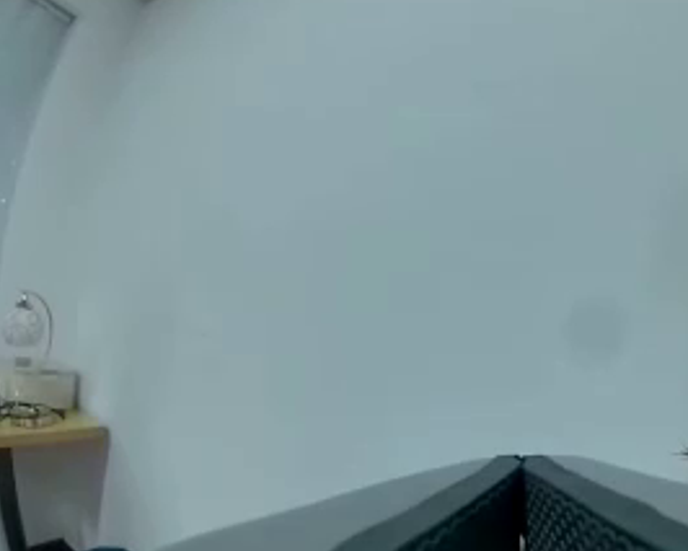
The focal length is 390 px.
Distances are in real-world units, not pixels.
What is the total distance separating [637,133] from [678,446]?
1.918ft

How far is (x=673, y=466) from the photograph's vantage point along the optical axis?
439mm

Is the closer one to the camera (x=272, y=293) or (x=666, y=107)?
(x=666, y=107)

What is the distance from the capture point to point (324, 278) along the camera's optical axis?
0.891 meters

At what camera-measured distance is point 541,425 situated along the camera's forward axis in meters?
0.582

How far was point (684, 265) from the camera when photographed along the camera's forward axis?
0.477 metres

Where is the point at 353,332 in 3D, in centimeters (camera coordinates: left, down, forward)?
(-1.6, 11.6, 82.7)

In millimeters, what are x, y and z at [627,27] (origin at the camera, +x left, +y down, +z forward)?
(-551, -556, 594)

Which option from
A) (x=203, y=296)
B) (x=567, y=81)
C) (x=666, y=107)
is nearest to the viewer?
(x=666, y=107)

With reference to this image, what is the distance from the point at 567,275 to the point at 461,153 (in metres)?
0.335

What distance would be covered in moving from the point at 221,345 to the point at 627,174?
1008mm

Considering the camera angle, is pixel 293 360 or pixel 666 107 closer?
pixel 666 107

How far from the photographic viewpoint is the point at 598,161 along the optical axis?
1.941 ft

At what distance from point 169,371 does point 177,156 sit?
66.2cm

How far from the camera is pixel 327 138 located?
3.174ft

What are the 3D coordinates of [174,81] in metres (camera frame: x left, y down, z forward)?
(0.683, -0.708, 1.487)

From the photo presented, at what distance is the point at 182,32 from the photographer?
158.8 cm

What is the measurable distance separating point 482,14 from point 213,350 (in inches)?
41.89

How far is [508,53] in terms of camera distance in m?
0.739

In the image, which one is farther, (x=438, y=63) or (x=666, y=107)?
(x=438, y=63)

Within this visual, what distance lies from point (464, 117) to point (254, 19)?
3.137ft

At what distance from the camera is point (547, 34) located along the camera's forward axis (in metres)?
0.696

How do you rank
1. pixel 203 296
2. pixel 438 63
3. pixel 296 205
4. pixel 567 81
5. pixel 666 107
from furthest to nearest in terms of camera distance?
pixel 203 296, pixel 296 205, pixel 438 63, pixel 567 81, pixel 666 107
